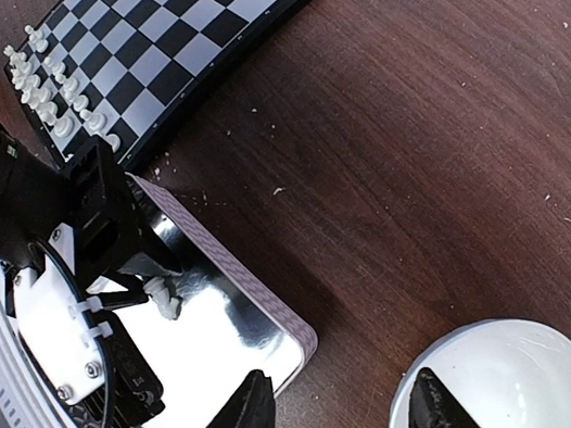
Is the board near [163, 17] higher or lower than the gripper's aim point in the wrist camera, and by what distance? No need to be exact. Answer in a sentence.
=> The board is 12 cm up.
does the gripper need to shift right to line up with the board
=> no
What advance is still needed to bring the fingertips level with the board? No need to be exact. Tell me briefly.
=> 26 cm or so.
